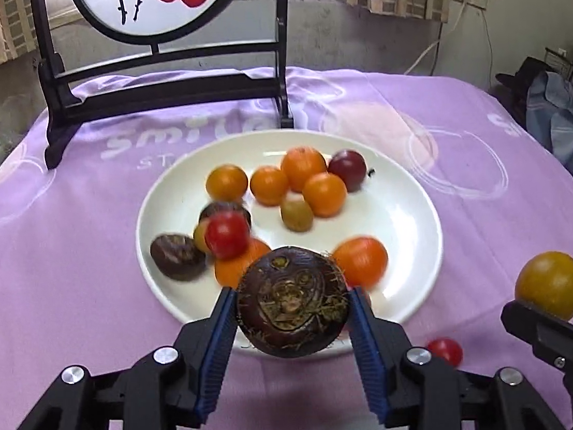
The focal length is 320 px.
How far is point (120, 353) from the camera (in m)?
0.192
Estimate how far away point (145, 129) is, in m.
0.398
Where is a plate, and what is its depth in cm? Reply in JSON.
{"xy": [415, 239], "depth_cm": 26.0}
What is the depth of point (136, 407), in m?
0.057
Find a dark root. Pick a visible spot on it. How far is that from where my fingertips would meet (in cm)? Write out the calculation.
Where the fingertips would meet: at (290, 300), depth ≈ 13.1 cm
Dark root: at (291, 306), depth ≈ 10.4 cm
Forward = object depth - fingertip depth = 10.4 - 13.1 = -2.7 cm
Right of the fingertips ≈ 0.0 cm
Down from the fingertips ≈ -0.5 cm
Straight-line distance = sqrt(forward^2 + right^2 + down^2) = sqrt((-2.7)^2 + 0.0^2 + (-0.5)^2) = 2.7 cm
